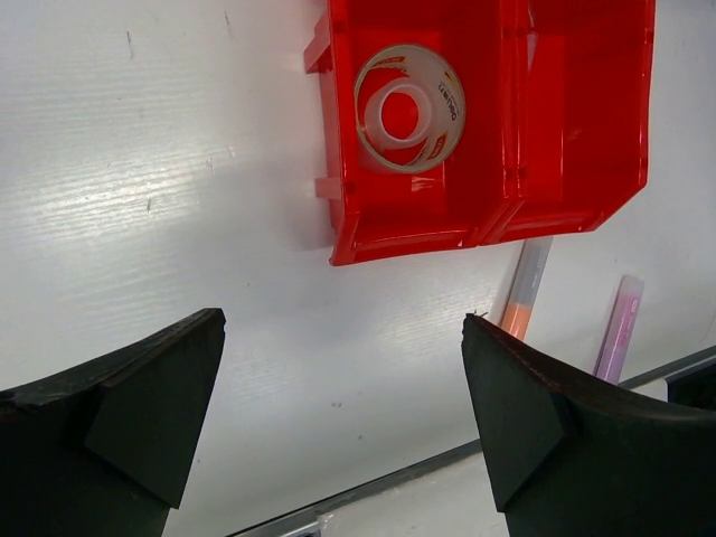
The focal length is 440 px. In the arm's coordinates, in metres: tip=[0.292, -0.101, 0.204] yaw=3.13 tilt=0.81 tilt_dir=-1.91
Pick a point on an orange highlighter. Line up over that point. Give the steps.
Orange highlighter: at (535, 251)
Spot straight below the gripper: (268, 262)
Gap right in the image ≈ 0.239 m
Gap up in the image ≈ 0.006 m
Image right, in the arm's axes = (cos(yaw), sin(yaw)) = (cos(3.13), sin(3.13)) = (-1.000, 0.012)
Image up, in the arm's axes = (-sin(yaw), cos(yaw)) = (-0.012, -1.000)
Move = gap right × image right + gap up × image up = 0.239 × (-1.000, 0.012) + 0.006 × (-0.012, -1.000) = (-0.239, -0.003) m
Goal = tip + move = (0.292, -0.101) + (-0.239, -0.003) = (0.053, -0.104) m
Length of the move = √((-0.239)² + (-0.003)²) = 0.239 m
Lined up to begin with (within 0.02 m)? 0.239 ≥ 0.02, so no
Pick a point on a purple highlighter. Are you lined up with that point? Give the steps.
Purple highlighter: at (618, 338)
Spot straight below the gripper: (268, 262)
Gap right in the image ≈ 0.346 m
Gap up in the image ≈ -0.084 m
Image right, in the arm's axes = (cos(yaw), sin(yaw)) = (cos(3.13), sin(3.13)) = (-1.000, 0.012)
Image up, in the arm's axes = (-sin(yaw), cos(yaw)) = (-0.012, -1.000)
Move = gap right × image right + gap up × image up = 0.346 × (-1.000, 0.012) + (-0.084) × (-0.012, -1.000) = (-0.345, 0.088) m
Goal = tip + move = (0.292, -0.101) + (-0.345, 0.088) = (-0.053, -0.013) m
Length of the move = √((-0.345)² + 0.088²) = 0.356 m
Lined up (within 0.02 m)? 0.356 ≥ 0.02, so no
